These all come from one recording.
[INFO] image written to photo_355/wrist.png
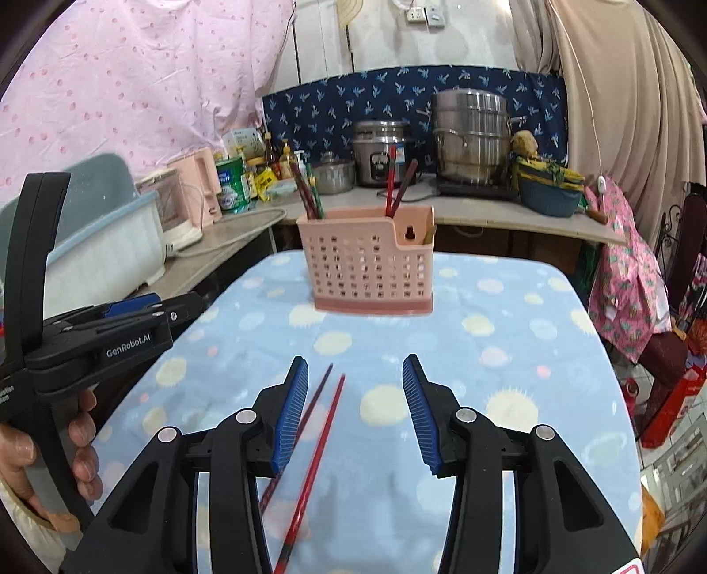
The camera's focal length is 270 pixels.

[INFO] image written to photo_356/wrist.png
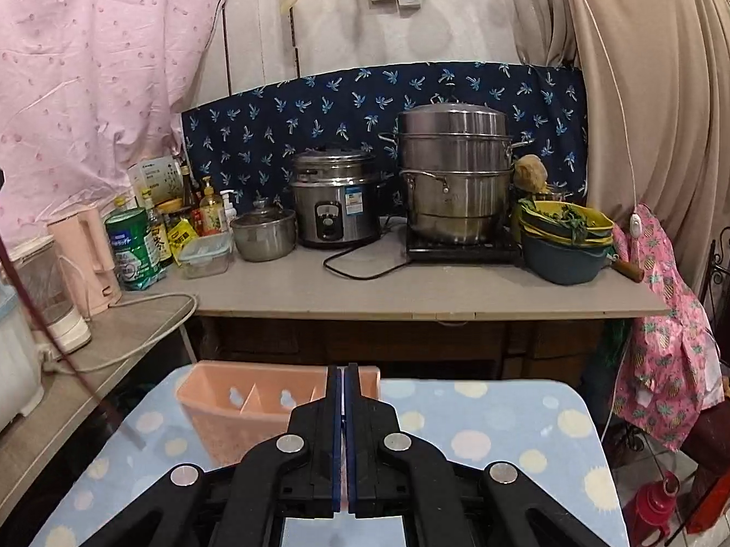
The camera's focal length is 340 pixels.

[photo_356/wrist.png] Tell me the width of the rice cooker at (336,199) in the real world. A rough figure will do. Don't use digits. twenty-three centimetres
